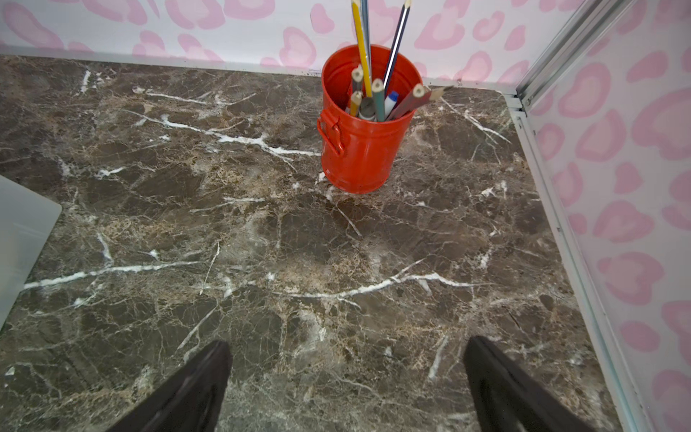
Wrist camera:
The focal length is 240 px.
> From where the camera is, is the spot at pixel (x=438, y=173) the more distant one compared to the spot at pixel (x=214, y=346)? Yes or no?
Yes.
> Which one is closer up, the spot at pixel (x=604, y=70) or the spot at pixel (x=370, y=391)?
spot at pixel (x=370, y=391)
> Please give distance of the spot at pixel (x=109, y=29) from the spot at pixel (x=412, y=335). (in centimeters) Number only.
56.1
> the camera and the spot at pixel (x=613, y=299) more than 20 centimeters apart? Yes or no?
Yes.
